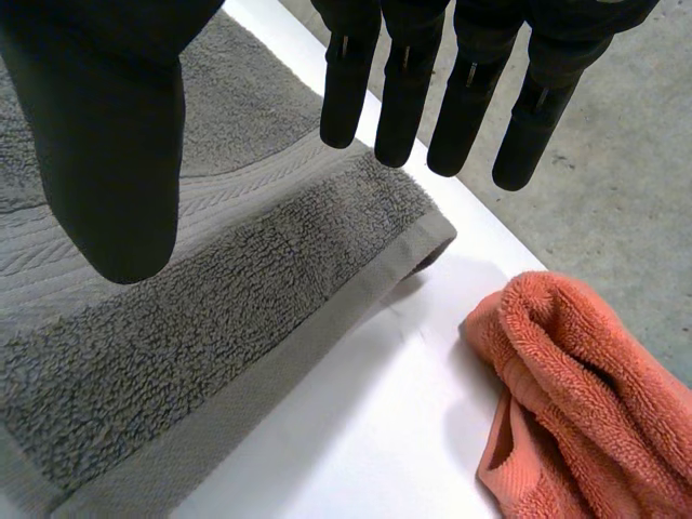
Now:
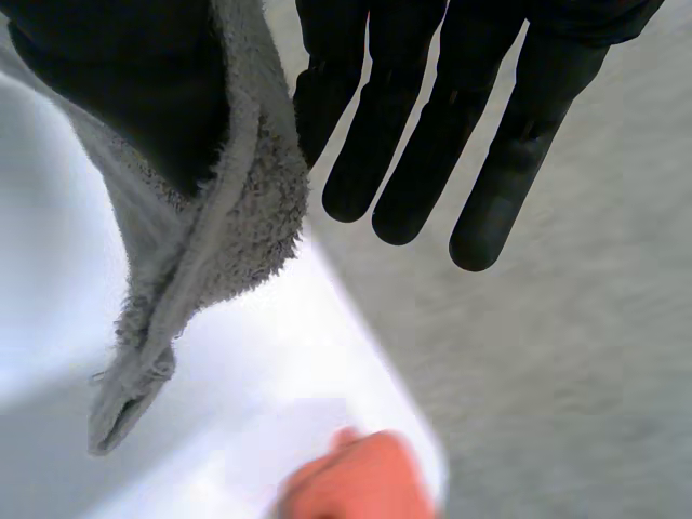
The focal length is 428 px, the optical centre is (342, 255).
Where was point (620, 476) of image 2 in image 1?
out of view
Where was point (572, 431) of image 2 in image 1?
out of view
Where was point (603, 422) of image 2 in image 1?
out of view
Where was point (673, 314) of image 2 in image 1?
out of view
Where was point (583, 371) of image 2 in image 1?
out of view
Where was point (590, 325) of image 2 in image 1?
out of view
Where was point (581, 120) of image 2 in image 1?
out of view
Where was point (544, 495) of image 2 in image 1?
out of view
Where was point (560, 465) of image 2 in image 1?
out of view
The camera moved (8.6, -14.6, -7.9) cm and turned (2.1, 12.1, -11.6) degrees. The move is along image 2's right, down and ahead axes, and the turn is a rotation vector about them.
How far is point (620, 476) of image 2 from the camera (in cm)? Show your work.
Match in image 1: out of view, so can't triangulate
Estimated depth ≈ 59.1 cm
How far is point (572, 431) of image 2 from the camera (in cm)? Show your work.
Match in image 1: out of view, so can't triangulate
Estimated depth ≈ 60.4 cm
